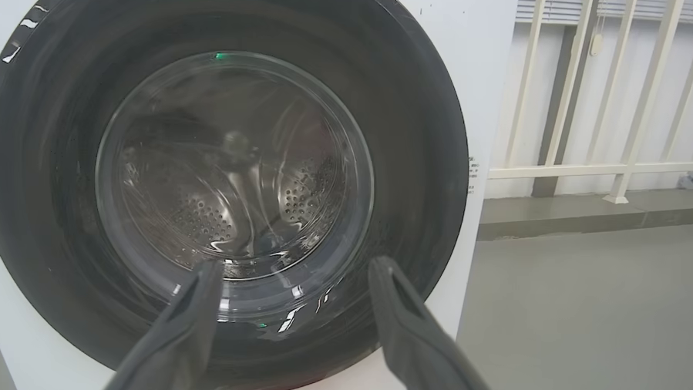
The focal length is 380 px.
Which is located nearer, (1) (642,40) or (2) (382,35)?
(2) (382,35)

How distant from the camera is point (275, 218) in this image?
18.69 inches

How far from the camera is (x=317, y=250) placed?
19.34 inches

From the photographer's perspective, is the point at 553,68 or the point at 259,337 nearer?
the point at 259,337

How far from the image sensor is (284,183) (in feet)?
1.524

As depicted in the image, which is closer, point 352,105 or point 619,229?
point 352,105

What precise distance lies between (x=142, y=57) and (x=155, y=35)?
24 millimetres

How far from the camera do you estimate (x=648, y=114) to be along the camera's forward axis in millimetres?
1540

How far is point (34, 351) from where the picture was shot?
1.260 ft

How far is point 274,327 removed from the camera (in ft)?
1.471

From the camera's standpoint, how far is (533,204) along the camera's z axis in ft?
5.448

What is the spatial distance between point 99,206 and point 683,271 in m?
1.833

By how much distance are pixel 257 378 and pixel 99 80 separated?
371 mm

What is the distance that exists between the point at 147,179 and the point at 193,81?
0.406 feet

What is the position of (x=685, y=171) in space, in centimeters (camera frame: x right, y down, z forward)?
(140.0, -9.3, 170.8)

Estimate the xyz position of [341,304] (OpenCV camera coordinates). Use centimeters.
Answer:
(-0.6, 13.9, 46.9)

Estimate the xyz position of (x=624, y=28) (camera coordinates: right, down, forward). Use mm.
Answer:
(931, -559, 1419)

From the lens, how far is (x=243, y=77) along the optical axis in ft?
1.288

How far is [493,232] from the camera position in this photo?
1.493 meters

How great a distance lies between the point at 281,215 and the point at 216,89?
16.9cm

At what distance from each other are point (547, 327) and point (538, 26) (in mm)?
990
